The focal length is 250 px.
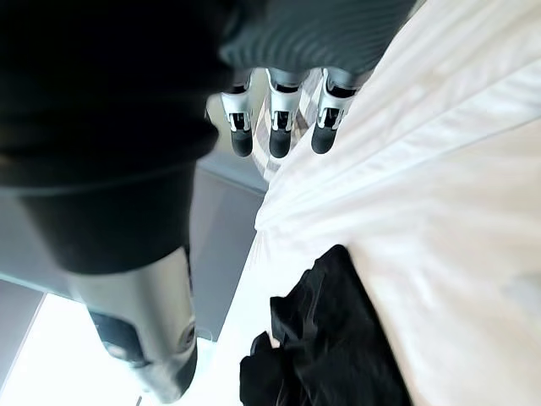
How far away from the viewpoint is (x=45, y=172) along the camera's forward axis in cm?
4.8

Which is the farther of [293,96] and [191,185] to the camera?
[293,96]

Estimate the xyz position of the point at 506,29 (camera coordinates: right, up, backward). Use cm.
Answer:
(22.5, 17.0, -22.7)

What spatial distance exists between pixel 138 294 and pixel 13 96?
0.161 feet

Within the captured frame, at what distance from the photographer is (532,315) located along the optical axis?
0.465 ft

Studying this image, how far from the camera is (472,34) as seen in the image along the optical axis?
0.268 m

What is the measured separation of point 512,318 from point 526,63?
0.663ft

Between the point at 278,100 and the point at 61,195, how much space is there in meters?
0.144

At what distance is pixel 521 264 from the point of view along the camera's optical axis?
0.512 ft

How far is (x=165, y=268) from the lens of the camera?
6.8cm

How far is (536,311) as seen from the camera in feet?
0.460

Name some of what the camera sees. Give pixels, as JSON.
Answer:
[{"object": "black cloth", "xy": [329, 347]}]

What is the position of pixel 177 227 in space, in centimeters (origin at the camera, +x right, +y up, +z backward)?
(-2.2, -0.4, -6.6)

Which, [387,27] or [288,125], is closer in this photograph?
[387,27]

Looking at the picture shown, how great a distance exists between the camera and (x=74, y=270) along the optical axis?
2.43 inches

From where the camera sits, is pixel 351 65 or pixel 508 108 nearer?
pixel 351 65

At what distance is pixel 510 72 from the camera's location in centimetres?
21.2

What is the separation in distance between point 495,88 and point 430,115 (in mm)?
73
